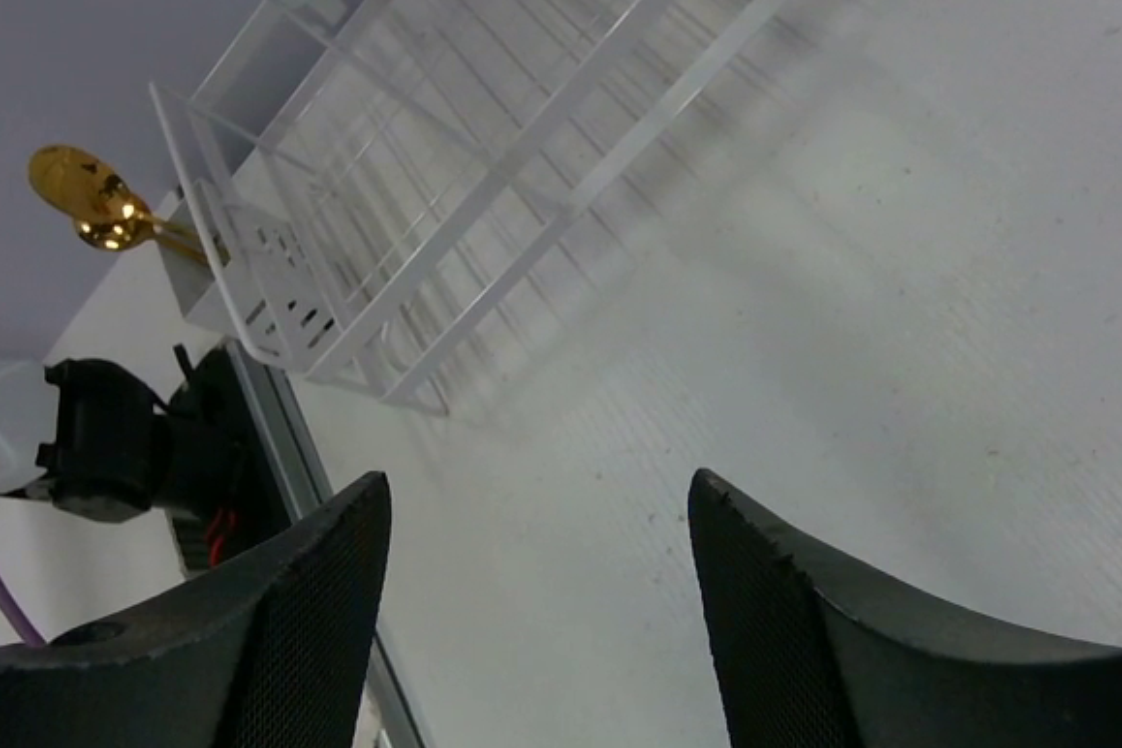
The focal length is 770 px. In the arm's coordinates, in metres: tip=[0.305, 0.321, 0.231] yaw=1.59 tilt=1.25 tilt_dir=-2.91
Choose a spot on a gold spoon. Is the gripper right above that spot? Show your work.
Gold spoon: pixel (84, 194)
Spot straight below the gripper: (827, 549)
Offset right in the picture ≈ -0.346 m
Offset up in the picture ≈ 0.203 m
Picture right, in the arm's axes = (cos(yaw), sin(yaw)) = (cos(1.59), sin(1.59)) = (-0.019, 1.000)
Picture up, in the arm's axes = (-sin(yaw), cos(yaw)) = (-1.000, -0.019)
Move = offset right × picture right + offset up × picture up = -0.346 × (-0.019, 1.000) + 0.203 × (-1.000, -0.019) = (-0.196, -0.350) m
Target = tip + move = (0.305, 0.321) + (-0.196, -0.350) = (0.109, -0.029) m
Length of the move = √((-0.196)² + (-0.350)²) = 0.401 m
Lined up (within 0.02 m)? 0.401 ≥ 0.02, so no
